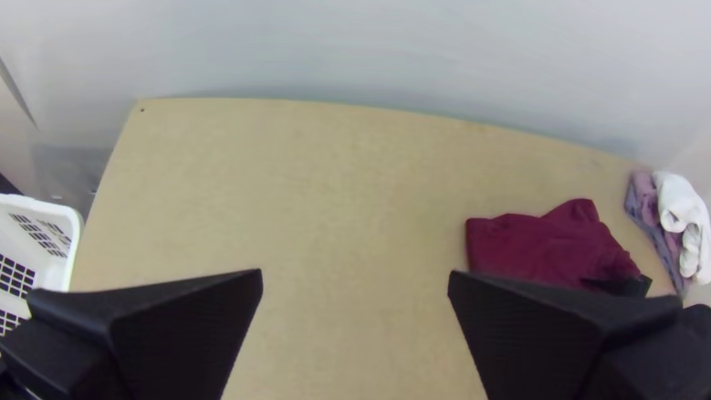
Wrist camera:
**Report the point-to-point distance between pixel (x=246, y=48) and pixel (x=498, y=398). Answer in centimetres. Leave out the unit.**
47.7

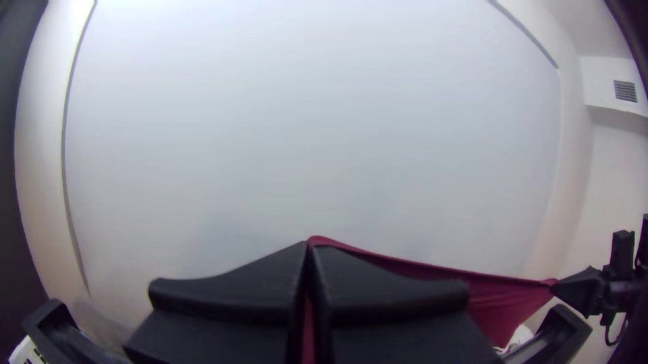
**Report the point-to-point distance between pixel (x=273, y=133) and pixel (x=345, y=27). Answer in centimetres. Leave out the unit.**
21.1

